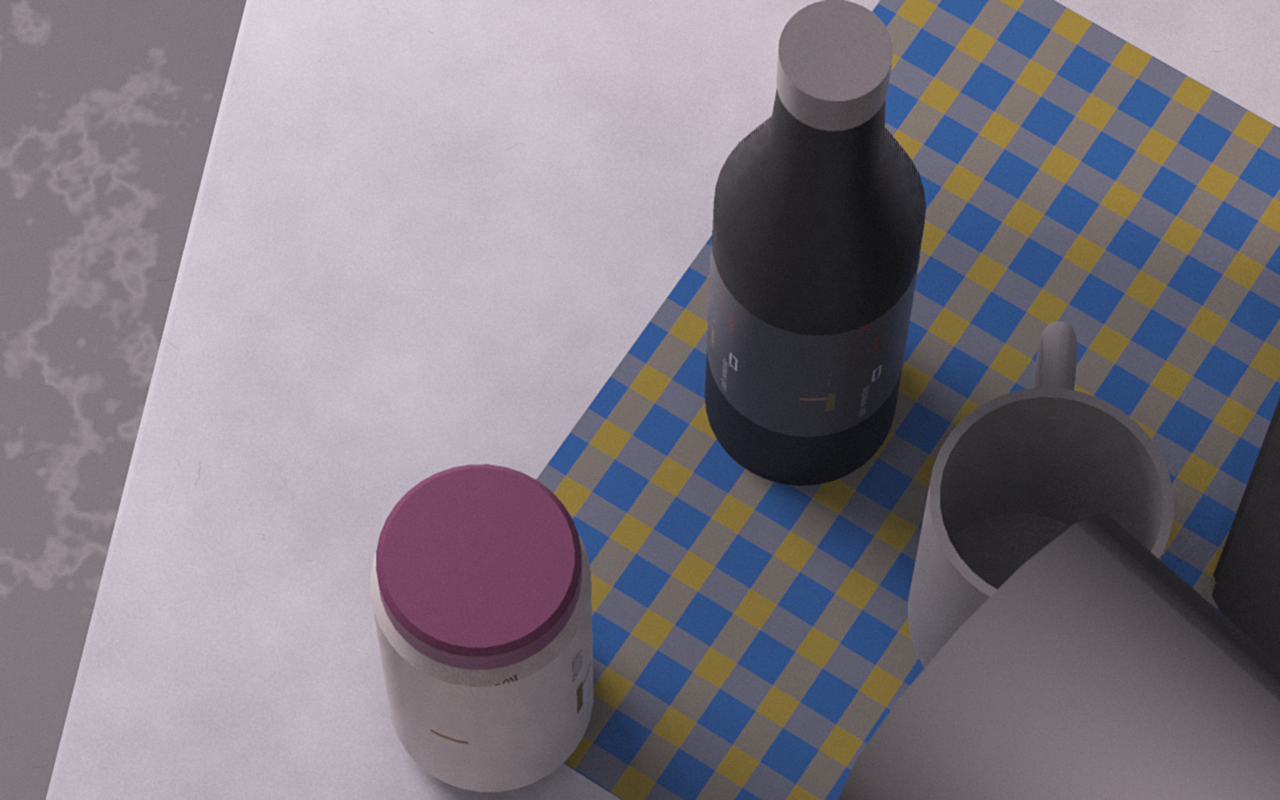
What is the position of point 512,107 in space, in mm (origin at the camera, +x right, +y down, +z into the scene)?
(-41, -94, 1326)

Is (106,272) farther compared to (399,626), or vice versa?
(106,272)

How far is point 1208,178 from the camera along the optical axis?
131.7 centimetres

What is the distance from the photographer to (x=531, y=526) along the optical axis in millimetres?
1138

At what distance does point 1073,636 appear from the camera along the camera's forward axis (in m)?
0.640

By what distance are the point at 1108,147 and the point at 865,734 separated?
0.215 metres

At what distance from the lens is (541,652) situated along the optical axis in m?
1.141

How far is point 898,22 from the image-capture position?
4.391 ft

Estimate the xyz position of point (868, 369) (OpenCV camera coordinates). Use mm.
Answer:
(67, -9, 1203)

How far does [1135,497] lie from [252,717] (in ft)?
0.899

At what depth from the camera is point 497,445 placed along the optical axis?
128.0 cm

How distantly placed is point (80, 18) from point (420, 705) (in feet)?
3.518

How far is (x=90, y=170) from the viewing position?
2143mm

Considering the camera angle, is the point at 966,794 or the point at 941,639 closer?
the point at 966,794

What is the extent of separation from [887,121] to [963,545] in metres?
0.149

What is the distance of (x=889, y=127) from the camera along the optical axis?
1.323 m

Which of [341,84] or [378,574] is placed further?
[341,84]

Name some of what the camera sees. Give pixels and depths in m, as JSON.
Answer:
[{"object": "jar", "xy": [484, 627], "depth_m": 1.126}]
